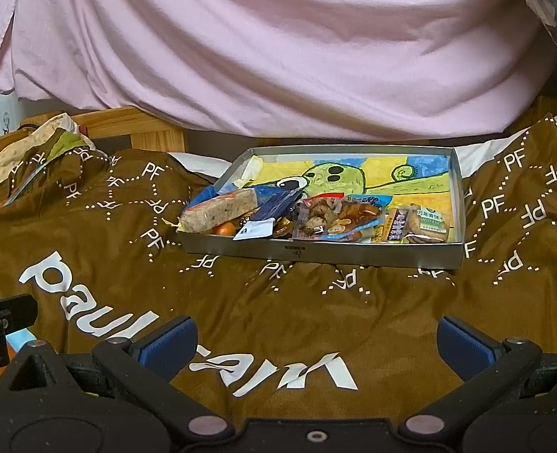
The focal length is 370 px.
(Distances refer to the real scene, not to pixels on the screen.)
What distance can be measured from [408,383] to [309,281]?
0.190 metres

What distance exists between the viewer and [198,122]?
631 mm

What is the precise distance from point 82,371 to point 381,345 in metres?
0.236

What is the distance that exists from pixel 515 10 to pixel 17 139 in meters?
1.033

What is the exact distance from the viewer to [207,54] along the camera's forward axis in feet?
1.876

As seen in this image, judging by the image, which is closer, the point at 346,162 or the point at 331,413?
the point at 331,413

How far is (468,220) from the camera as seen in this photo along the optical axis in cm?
42.4

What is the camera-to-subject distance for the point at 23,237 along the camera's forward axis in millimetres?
411

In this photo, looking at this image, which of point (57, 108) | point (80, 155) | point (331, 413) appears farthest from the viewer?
point (57, 108)

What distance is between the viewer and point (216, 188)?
56.3cm

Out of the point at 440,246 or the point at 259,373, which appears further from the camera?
the point at 440,246

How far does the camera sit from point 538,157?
0.385 meters

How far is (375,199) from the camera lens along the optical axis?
0.433m

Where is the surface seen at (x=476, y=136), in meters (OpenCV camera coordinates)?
(0.333, -0.156, 0.552)

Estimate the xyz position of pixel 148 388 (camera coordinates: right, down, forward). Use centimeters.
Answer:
(-2.7, 3.2, 6.6)

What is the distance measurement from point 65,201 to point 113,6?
390 mm

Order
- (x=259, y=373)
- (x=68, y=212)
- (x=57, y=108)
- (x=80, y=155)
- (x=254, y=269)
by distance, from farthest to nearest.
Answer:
(x=57, y=108), (x=80, y=155), (x=68, y=212), (x=254, y=269), (x=259, y=373)

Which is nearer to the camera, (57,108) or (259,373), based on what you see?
(259,373)

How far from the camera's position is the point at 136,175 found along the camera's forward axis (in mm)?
577

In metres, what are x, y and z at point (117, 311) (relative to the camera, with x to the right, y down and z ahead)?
(-0.174, 0.089, 0.365)

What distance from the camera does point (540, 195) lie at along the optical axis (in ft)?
1.159

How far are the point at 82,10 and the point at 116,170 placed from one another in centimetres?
39.2

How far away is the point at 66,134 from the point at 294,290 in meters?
0.492
